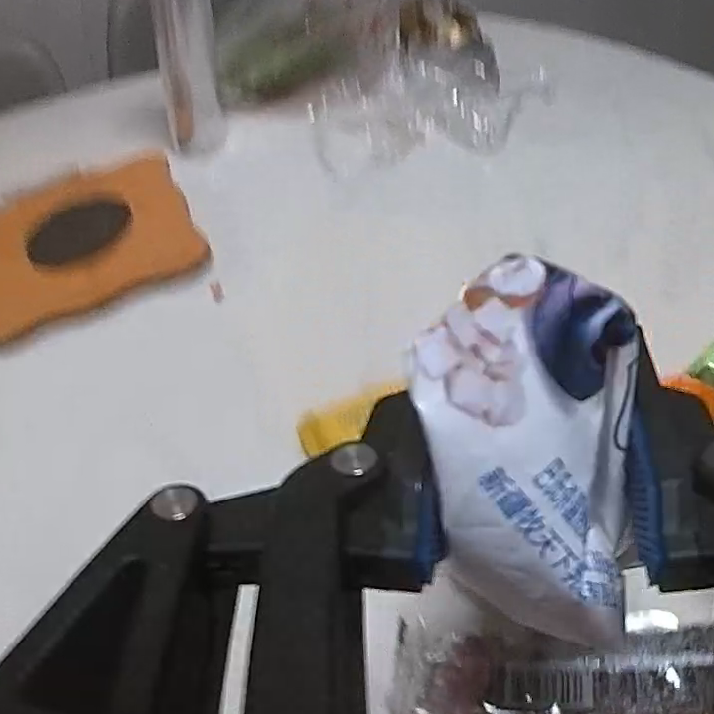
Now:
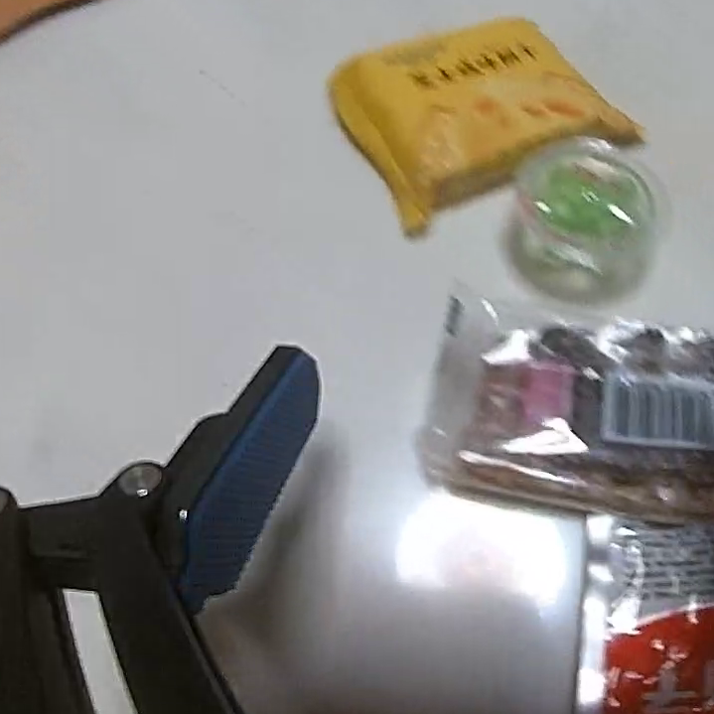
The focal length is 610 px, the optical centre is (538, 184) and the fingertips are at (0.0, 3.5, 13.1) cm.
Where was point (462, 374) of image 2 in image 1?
[412, 665]
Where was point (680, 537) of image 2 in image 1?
out of view
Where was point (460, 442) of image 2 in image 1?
[414, 703]
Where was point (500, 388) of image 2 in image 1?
[440, 673]
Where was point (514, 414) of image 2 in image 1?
[450, 690]
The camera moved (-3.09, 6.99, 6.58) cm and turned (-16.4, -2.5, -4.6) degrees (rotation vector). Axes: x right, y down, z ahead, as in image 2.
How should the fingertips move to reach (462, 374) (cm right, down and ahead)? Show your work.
In image 1: (412, 665)
Lens distortion: too large to triangulate
Depth by eye ≈ 15.5 cm
Right of the camera ≈ -2.0 cm
Down from the camera ≈ 5.0 cm
From the fingertips = (right, down, depth) - fingertips = (-2.0, 5.0, 15.5) - (0.0, 3.5, 13.1) = (-2.0, 1.5, 2.4) cm
Between the fingers? no
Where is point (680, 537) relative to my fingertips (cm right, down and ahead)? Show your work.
In image 1: out of view, so can't triangulate
Depth by eye ≈ 13.0 cm
Right of the camera ≈ 3.5 cm
Down from the camera ≈ 8.8 cm
From the fingertips = (right, down, depth) - fingertips = (3.5, 8.8, 13.0) - (0.0, 3.5, 13.1) = (3.5, 5.3, -0.1) cm
Between the fingers? no
